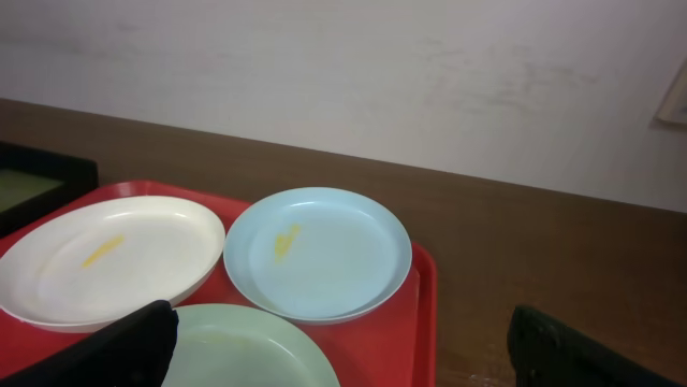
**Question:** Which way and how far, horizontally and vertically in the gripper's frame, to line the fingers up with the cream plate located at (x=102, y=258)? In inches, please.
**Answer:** You'd move 9.2 in left and 5.0 in down.

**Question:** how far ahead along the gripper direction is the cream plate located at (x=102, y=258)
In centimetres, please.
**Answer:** Roughly 20.7 cm.

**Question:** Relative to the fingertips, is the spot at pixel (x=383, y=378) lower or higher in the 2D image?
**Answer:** The spot at pixel (x=383, y=378) is lower in the 2D image.

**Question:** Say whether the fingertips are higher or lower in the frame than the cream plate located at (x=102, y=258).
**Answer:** In the frame, the fingertips appear lower than the cream plate located at (x=102, y=258).

